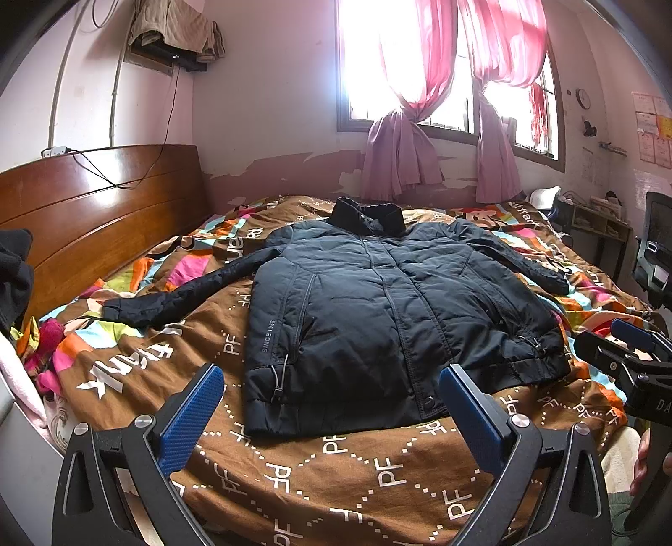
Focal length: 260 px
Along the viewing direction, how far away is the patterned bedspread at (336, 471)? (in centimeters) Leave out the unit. 19.9
